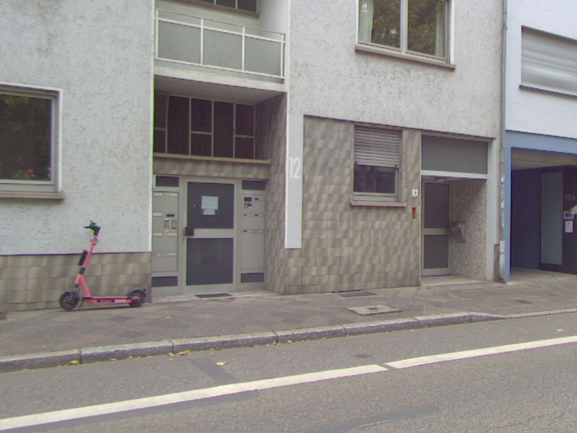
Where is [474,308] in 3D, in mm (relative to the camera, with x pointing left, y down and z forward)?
(-3047, 1442, 8680)

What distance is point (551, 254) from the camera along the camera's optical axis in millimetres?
14591

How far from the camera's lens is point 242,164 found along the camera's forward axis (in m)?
9.98

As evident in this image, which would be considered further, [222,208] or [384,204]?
[384,204]

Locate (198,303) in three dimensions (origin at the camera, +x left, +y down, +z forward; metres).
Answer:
(1.34, 1.27, 8.36)

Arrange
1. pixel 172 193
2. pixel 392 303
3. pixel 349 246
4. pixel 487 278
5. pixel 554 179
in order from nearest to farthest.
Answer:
pixel 392 303
pixel 172 193
pixel 349 246
pixel 487 278
pixel 554 179

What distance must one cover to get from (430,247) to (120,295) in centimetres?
768

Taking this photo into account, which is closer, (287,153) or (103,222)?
(103,222)

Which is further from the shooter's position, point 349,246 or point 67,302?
point 349,246

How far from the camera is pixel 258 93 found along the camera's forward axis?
10191mm

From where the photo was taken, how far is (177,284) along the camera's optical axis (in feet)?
31.7

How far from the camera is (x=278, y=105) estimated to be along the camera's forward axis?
9.70 metres

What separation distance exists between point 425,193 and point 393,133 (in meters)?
3.09

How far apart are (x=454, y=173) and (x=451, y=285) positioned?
116 inches

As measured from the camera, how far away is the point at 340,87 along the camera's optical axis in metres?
10.1

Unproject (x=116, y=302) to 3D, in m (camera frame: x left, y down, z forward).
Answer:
(2.53, 1.23, 8.24)

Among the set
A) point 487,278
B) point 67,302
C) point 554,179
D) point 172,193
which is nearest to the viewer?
point 67,302

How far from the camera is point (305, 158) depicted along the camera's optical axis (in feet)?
32.3

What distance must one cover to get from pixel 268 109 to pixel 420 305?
14.3 feet

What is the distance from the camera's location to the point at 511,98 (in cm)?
1219

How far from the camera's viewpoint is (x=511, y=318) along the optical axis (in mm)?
8295

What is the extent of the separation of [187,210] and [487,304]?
18.0 feet

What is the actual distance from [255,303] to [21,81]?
14.8 feet
